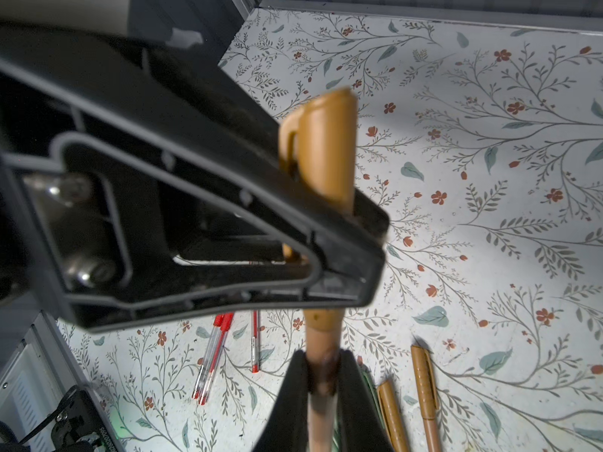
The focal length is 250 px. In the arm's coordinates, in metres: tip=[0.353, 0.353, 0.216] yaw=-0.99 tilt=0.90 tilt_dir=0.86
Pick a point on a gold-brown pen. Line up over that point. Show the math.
Gold-brown pen: at (419, 353)
Where the gripper would land: (328, 366)
Gap right in the picture ~ 0.029 m
Gap up in the picture ~ -0.007 m (as if seen from straight overhead; perspective puts the point's pixel above the landing spot)
Picture right, in the arm's axes = (cos(yaw), sin(yaw)) = (cos(-0.99), sin(-0.99)) = (0.549, -0.836)
Picture up, in the arm's axes = (-sin(yaw), cos(yaw)) = (0.836, 0.549)
Move = gap right * picture right + gap up * picture up = 0.029 * (0.549, -0.836) + (-0.007) * (0.836, 0.549) = (0.010, -0.028) m
Target = tip + move = (0.353, 0.353) + (0.010, -0.028) = (0.363, 0.325) m
Distance to move = sqrt(0.010**2 + (-0.028)**2) = 0.030 m
Lined up before moving (within 0.02 m)? 0.030 >= 0.02, so no
